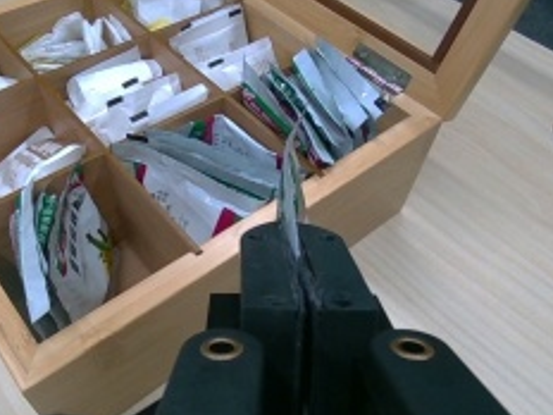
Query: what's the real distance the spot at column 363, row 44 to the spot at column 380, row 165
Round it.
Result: Around 8 centimeters
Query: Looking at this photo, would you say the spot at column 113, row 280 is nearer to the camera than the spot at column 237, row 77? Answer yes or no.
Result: Yes
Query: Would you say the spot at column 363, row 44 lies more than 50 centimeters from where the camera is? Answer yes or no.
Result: No
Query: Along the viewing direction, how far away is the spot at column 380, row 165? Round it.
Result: Around 25 centimeters
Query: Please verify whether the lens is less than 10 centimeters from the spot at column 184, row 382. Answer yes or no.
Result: Yes
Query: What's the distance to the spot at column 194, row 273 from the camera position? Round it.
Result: Around 20 centimeters
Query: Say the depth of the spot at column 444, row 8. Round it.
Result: Around 51 centimeters
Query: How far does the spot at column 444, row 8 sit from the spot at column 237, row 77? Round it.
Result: Around 29 centimeters
